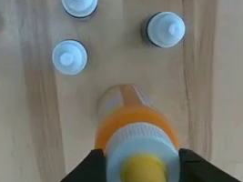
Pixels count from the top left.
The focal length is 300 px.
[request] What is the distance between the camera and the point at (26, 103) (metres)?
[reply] 0.184 m.
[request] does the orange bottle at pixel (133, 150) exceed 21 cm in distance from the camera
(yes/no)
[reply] No.
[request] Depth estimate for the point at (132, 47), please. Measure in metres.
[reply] 0.185 m.
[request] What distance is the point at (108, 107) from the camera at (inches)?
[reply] 5.8 in.
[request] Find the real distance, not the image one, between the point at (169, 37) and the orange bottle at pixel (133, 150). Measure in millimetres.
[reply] 71 mm.
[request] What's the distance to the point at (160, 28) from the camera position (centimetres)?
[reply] 14.8 cm.
